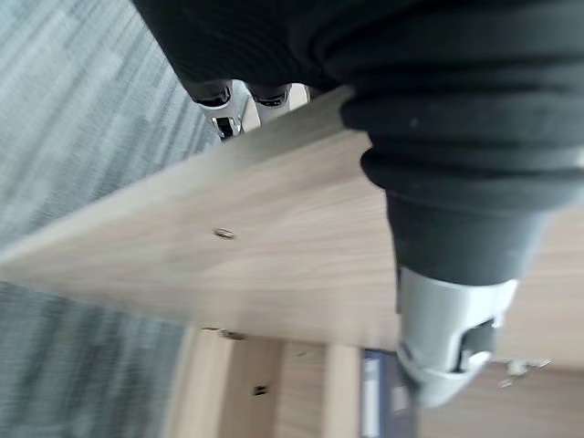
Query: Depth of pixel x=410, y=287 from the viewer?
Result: 0.071 meters.
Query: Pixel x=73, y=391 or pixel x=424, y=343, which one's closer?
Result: Pixel x=424, y=343.
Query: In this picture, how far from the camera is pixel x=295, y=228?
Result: 0.123 meters.
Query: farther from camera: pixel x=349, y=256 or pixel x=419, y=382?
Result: Pixel x=349, y=256.
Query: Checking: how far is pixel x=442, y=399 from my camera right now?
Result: 0.087 meters.
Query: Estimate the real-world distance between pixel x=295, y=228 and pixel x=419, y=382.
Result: 0.071 meters.
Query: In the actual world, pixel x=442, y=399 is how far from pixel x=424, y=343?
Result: 0.026 meters.
